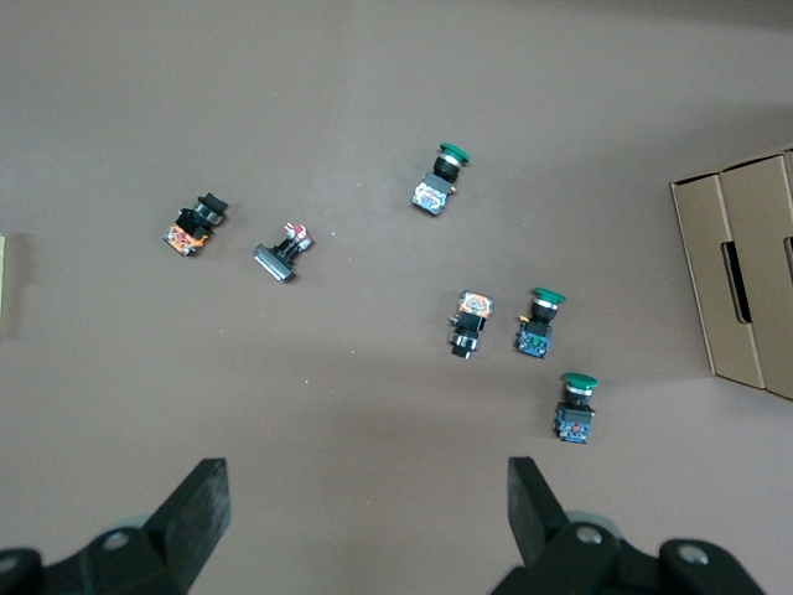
Query: How far away from the fingertips is the green-capped buttons seen at (545, 320)?
Result: 44.7 cm
